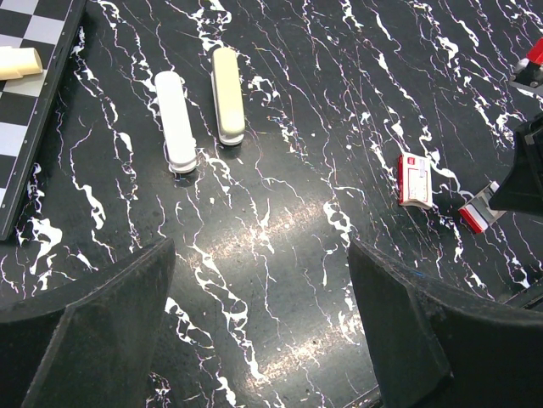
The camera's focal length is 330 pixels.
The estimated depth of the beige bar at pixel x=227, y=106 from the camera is 36.9 centimeters.
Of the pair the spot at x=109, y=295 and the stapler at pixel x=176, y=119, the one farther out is the stapler at pixel x=176, y=119.
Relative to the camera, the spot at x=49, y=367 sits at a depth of 6.4 centimeters.
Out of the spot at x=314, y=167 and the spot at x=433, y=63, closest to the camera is the spot at x=314, y=167.
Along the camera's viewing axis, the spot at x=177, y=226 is 36.6 centimeters out.
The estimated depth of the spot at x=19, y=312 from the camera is 6.6 centimeters.
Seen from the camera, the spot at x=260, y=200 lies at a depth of 39.0 centimeters.
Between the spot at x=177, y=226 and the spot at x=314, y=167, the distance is 17.9 centimeters.
